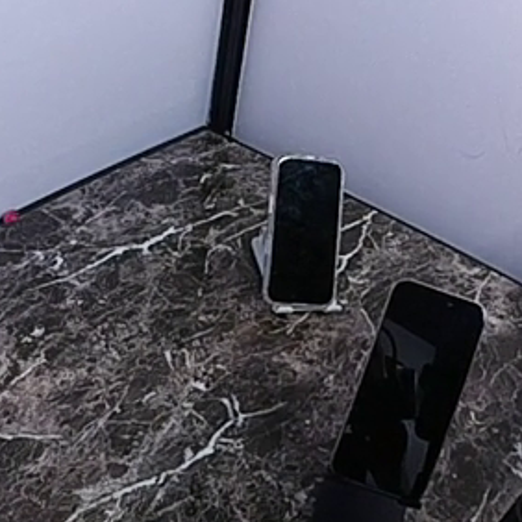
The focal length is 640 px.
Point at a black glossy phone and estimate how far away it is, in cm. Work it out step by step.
Position in the image: (428, 332)
Opposite edges: (374, 489), (443, 293)
Size in pixels = sqrt((443 - 374)**2 + (489 - 293)**2) = 208 px
Real size ~ 14.3 cm
Depth = focal length * real size / size in pixels = 640 * 14.3 / 208 = 44.0 cm
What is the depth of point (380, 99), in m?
0.842
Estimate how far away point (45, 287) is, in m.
0.622
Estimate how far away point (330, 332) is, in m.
0.635
